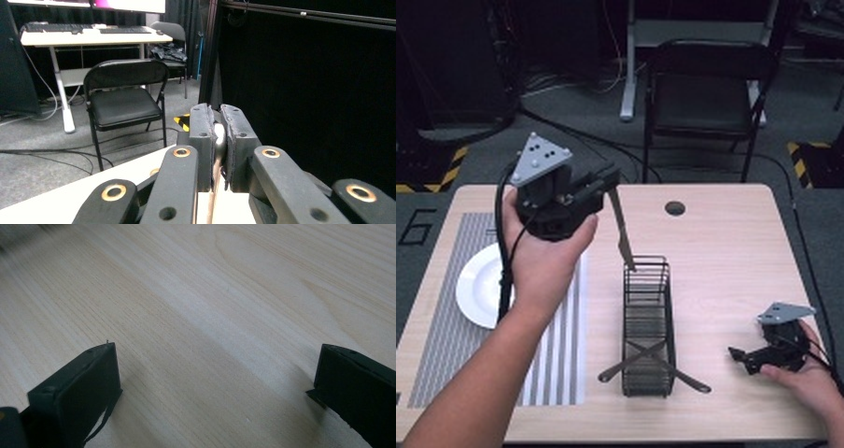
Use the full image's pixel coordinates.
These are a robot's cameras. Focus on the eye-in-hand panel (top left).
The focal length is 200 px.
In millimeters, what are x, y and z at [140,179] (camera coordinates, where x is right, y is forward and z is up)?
(-155, 544, -182)

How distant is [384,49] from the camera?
0.83 meters

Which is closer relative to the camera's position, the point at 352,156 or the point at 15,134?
the point at 352,156

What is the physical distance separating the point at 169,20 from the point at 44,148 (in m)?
1.80

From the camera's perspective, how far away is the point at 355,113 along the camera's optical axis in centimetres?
97.4

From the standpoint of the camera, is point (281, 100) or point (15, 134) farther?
point (15, 134)

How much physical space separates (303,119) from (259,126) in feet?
1.19

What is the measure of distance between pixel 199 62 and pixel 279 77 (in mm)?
1467

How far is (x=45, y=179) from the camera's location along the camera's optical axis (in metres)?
1.28

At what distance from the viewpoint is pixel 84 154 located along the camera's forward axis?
1.49 meters

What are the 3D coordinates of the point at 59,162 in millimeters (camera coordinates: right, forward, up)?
(-966, 1398, -353)

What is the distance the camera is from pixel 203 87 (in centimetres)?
178.4

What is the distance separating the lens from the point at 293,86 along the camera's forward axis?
1.21m

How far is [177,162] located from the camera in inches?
2.56

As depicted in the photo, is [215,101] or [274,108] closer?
[274,108]

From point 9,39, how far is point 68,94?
0.79 m

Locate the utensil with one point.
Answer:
[218,136]

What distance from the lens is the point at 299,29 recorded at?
3.561 ft
